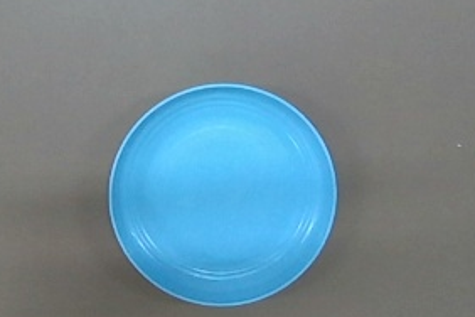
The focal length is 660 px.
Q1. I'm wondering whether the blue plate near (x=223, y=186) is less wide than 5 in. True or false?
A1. False

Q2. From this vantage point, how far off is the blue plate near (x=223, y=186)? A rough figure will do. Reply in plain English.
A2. Judging by eye, the blue plate near (x=223, y=186) is 23 in from the camera.

